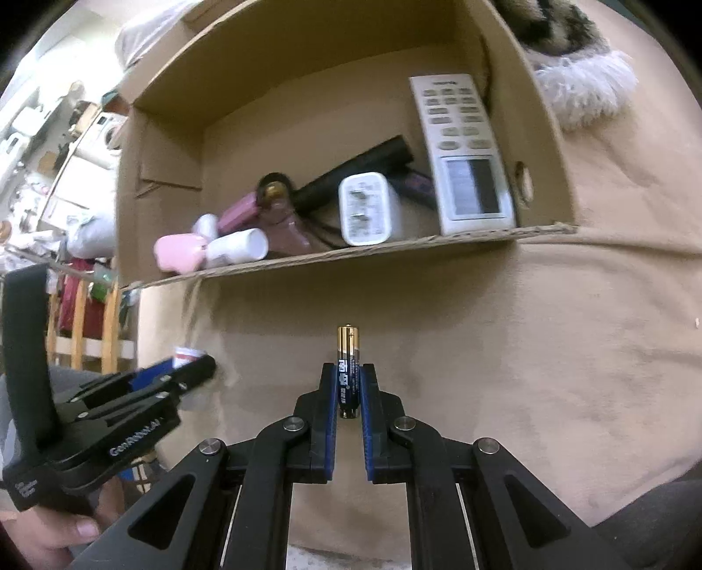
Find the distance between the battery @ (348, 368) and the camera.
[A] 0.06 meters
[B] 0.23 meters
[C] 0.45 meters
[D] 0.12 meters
D
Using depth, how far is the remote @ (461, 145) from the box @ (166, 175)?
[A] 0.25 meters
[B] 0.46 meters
A
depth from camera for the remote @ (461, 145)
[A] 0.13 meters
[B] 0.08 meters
A
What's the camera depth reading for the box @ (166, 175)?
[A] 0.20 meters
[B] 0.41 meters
A
